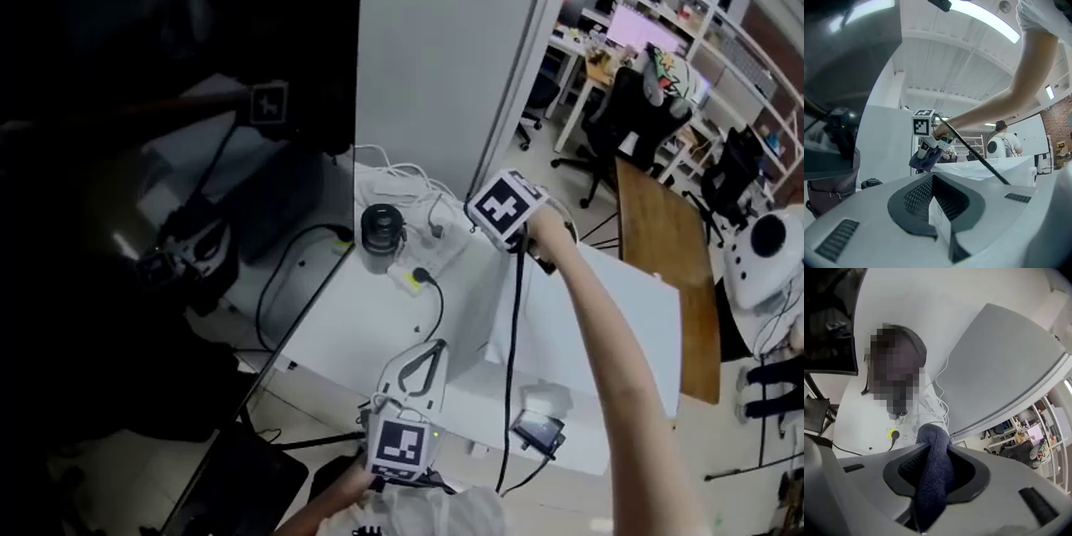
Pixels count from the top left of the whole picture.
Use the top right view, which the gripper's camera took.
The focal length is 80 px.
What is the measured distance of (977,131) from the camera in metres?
4.435

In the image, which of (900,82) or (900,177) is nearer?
(900,177)

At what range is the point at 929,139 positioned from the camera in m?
0.265

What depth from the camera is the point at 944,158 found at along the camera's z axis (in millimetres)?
1845

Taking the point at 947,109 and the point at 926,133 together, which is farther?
the point at 947,109

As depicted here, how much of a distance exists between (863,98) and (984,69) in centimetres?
247.0

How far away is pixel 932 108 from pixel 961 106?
1187 millimetres

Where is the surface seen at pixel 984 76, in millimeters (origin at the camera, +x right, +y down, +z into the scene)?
(1302, -1544, 1776)

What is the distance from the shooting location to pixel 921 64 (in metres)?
1.469

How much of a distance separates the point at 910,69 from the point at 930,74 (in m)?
0.495

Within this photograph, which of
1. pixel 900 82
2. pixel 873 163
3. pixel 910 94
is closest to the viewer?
pixel 873 163

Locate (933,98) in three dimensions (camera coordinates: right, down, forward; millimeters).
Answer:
(-145, -1238, 2717)

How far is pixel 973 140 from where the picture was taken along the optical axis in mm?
4231

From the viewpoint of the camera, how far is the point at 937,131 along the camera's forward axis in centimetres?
27.3

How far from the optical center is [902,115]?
2.396 feet

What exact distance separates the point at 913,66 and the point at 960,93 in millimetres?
1662

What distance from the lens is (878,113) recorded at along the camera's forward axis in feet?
2.071
